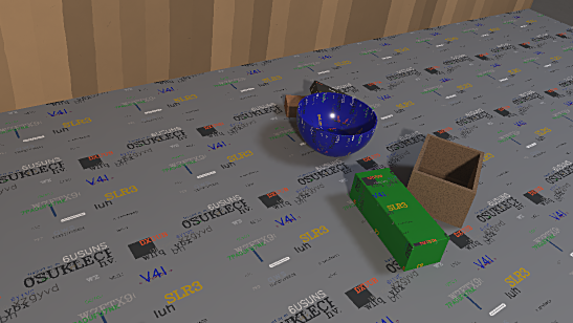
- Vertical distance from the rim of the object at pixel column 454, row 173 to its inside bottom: 0.062m
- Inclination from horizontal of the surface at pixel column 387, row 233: 90 deg
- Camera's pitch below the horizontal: 37 deg
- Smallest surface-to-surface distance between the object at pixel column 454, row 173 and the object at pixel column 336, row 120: 0.080m
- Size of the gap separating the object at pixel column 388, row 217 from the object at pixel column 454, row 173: 0.011m
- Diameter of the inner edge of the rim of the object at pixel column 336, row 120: 0.130m
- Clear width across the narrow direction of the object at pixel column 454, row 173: 0.080m
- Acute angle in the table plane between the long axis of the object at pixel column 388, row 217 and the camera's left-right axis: 67 deg
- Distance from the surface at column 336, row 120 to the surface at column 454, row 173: 0.219m
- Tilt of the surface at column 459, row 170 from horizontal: 90 deg
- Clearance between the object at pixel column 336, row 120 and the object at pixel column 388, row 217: 0.064m
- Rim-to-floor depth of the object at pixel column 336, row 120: 0.057m
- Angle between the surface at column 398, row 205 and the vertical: 90 deg
